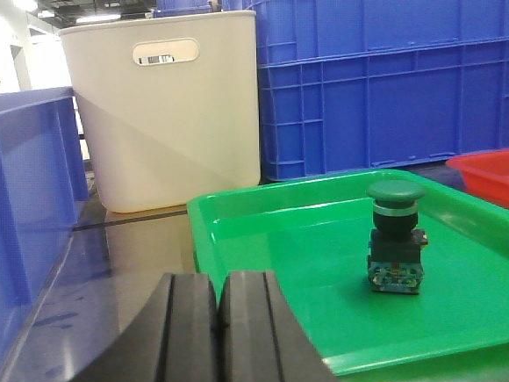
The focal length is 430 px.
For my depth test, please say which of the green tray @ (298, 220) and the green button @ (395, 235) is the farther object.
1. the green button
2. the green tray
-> 2
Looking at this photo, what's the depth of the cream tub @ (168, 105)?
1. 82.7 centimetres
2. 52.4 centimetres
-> 2
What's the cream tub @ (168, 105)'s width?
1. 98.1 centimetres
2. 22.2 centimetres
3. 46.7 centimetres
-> 2
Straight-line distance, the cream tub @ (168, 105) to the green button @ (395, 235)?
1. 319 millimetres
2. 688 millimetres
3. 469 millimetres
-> 1
